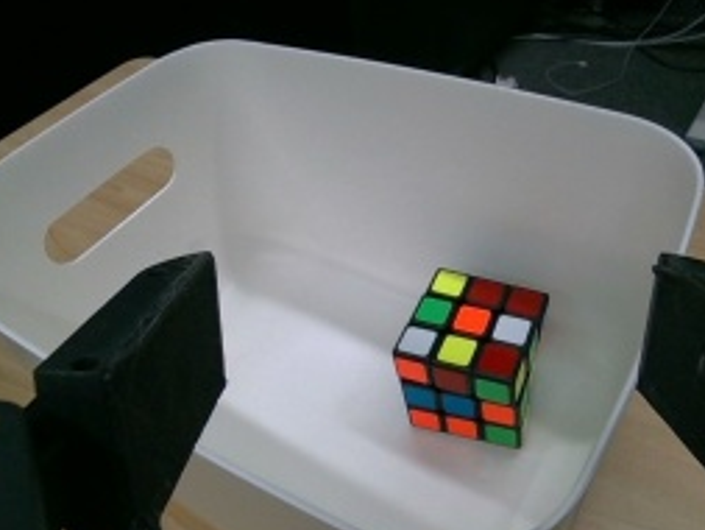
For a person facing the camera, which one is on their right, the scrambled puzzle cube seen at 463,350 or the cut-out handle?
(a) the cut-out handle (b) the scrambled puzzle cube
a
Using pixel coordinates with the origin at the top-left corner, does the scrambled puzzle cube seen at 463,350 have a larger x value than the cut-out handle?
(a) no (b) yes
b
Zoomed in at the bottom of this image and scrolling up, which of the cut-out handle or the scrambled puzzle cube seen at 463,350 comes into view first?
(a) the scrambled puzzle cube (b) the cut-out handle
a
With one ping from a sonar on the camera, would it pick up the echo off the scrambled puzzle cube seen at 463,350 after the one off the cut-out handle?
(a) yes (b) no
b
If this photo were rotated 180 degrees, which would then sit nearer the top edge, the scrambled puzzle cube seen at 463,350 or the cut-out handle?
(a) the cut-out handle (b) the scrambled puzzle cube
b
